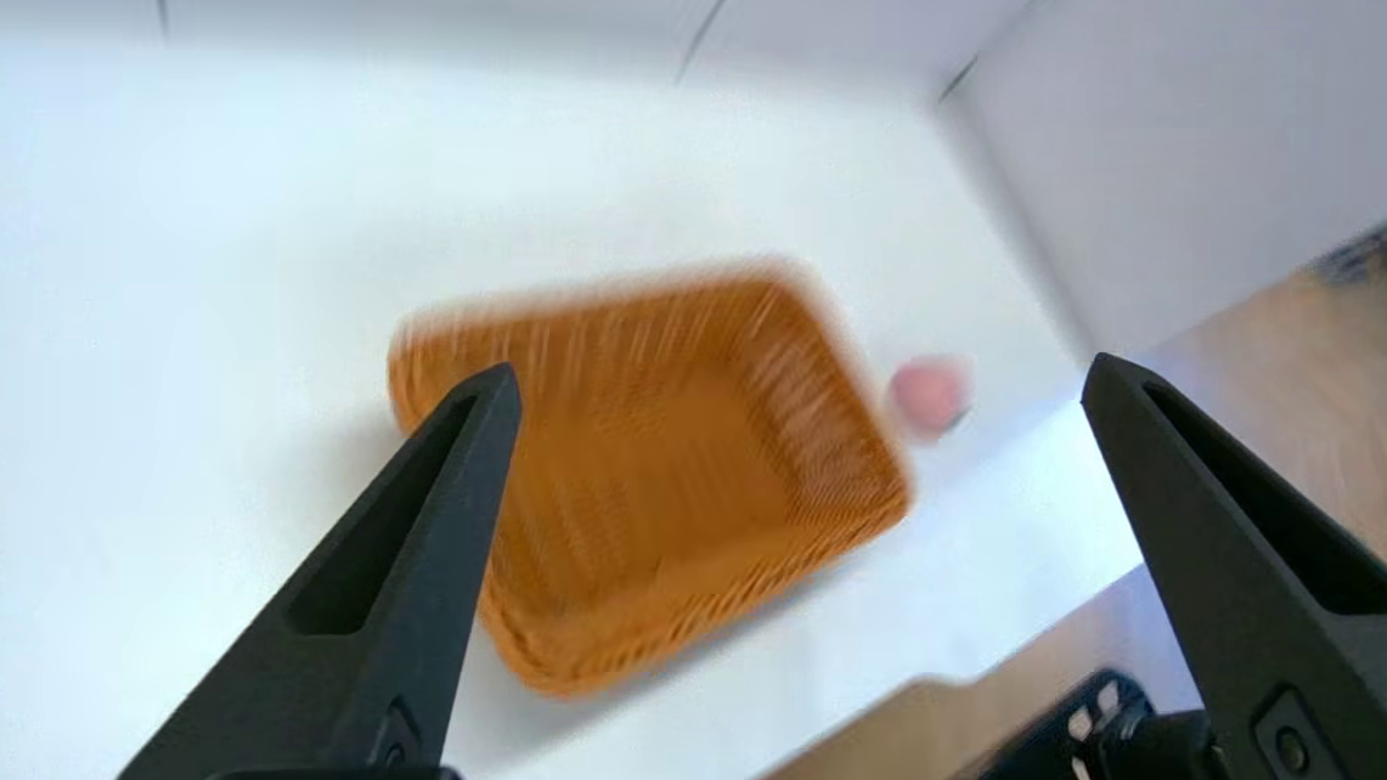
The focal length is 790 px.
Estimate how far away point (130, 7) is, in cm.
47.6
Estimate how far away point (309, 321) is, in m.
0.454
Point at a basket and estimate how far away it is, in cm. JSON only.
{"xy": [703, 478], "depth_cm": 56.1}
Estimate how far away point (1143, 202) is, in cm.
88.0
